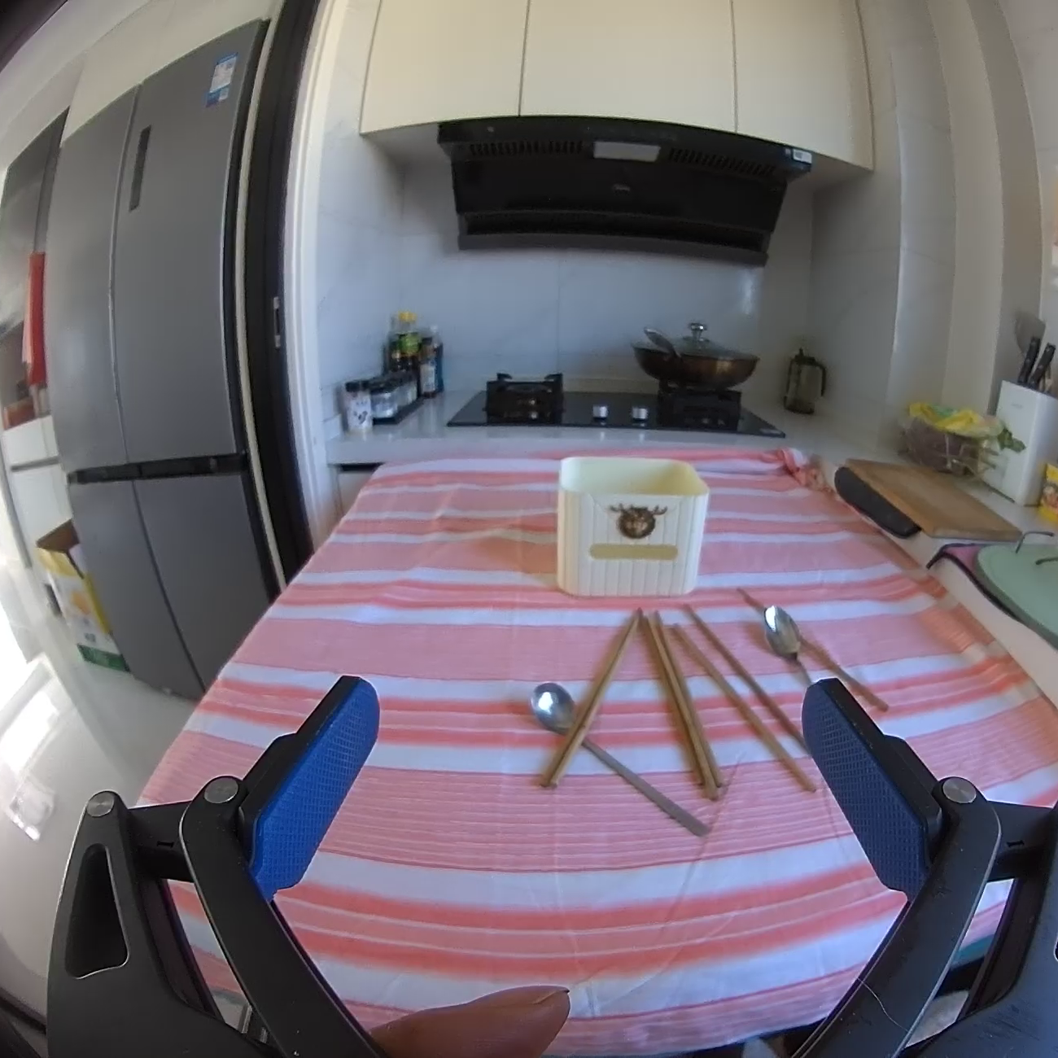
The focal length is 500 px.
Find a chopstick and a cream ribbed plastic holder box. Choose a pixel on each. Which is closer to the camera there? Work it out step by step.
Chopstick: at (582, 725), depth ≈ 38.7 cm
Cream ribbed plastic holder box: at (631, 519), depth ≈ 52.2 cm
Depths: 38.7 < 52.2
Closer to the camera: chopstick
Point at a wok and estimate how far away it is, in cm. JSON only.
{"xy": [695, 361], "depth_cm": 107.2}
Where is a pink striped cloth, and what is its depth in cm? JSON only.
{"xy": [455, 880], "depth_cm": 25.3}
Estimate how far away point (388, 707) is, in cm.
39.1
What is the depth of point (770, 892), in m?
0.244
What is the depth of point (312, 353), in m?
0.829
